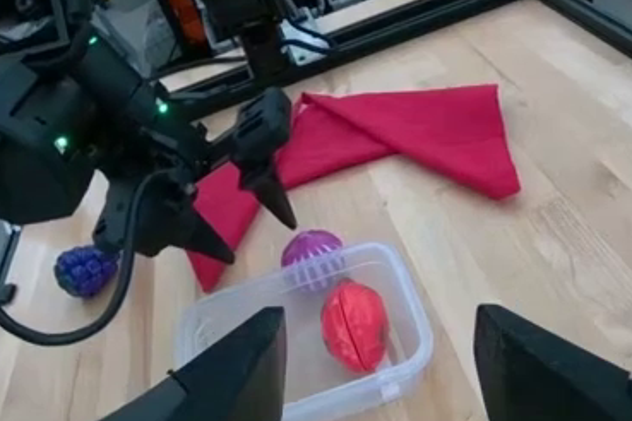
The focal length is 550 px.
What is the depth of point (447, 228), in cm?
47.7
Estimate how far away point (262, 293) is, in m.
0.440
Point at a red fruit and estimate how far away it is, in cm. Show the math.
Pixel: (351, 315)
Edges: (322, 326), (387, 326)
Span in pixels = 387 - 322 = 65 px
True span ≈ 4.6 cm
Depth = focal length · true span / span in pixels = 550 · 4.6 / 65 = 38.9 cm
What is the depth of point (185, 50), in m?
2.846
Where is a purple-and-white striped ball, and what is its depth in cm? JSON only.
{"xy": [314, 266], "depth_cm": 42.7}
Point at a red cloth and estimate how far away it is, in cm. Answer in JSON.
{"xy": [439, 127], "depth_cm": 56.6}
